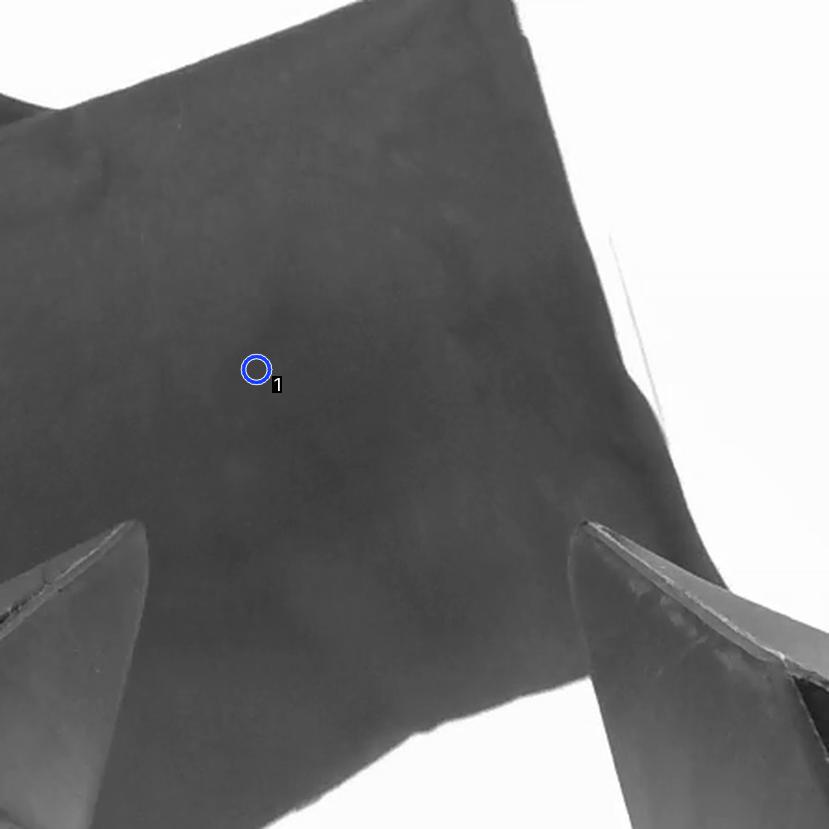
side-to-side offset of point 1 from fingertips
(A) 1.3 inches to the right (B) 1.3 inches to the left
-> (B)
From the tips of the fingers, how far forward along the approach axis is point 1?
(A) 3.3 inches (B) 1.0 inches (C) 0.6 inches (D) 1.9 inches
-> (A)
